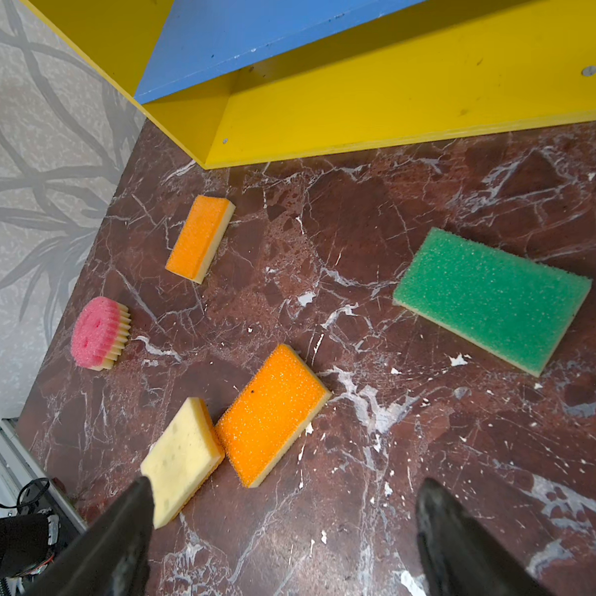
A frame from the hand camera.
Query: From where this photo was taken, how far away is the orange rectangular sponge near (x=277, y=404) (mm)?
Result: 323 mm.
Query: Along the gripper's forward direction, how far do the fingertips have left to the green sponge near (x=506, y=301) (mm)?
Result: 158 mm.
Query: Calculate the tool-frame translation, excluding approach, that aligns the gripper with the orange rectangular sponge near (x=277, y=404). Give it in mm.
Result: Left by 6 mm / down by 140 mm.
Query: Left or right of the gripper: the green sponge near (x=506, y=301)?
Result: Right.
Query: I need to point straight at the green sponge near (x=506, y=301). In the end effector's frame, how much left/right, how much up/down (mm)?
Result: Right by 163 mm / down by 22 mm.
